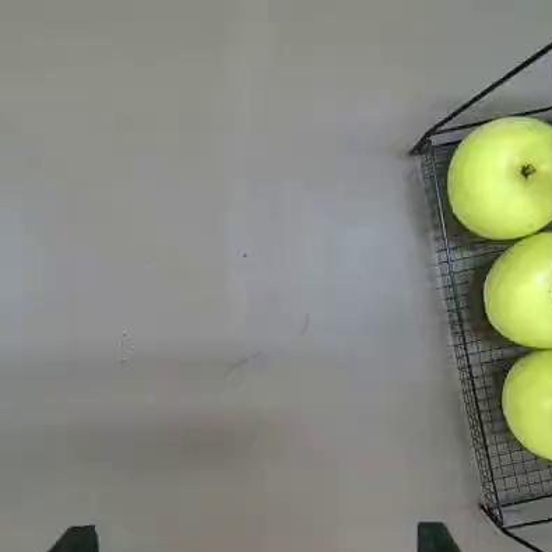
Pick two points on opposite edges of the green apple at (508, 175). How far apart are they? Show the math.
Actual size ≈ 10.4 cm
Opposite edges: (501, 119), (517, 237)
Size in the image = sqrt((517 - 501)^2 + (237 - 119)^2) = 119 px
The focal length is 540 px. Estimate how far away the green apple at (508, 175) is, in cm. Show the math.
Distance = focal length * actual size / size in the image = 540 * 10.4 / 119 = 47.2 cm
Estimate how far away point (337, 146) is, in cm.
56.5
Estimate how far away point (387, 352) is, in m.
0.578
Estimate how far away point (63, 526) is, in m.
0.592
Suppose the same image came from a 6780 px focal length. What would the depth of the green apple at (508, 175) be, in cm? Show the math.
Distance = focal length * actual size / size in the image = 6780 * 10.4 / 119 = 592.5 cm
